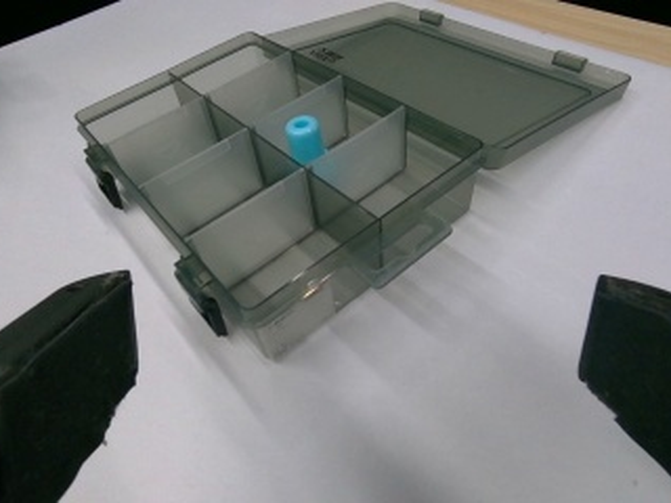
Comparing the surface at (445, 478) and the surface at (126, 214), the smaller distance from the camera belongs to the surface at (445, 478).
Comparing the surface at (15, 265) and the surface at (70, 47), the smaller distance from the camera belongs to the surface at (15, 265).
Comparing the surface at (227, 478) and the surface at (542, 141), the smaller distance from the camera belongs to the surface at (227, 478).
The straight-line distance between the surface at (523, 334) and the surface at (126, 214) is 21.9 centimeters.
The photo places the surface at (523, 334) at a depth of 18.8 centimeters.
